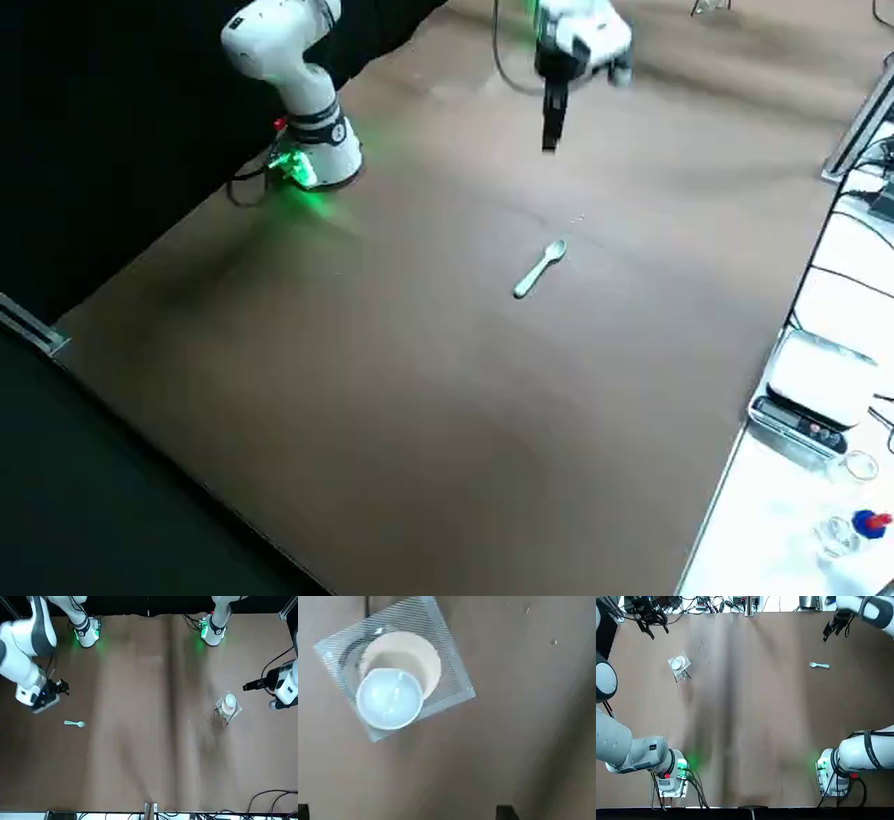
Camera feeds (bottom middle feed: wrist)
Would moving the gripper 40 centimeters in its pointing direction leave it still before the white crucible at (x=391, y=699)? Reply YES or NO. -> NO
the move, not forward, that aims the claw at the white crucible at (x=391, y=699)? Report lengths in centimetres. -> Correction is 2.5 centimeters to the left and 3.8 centimeters up.
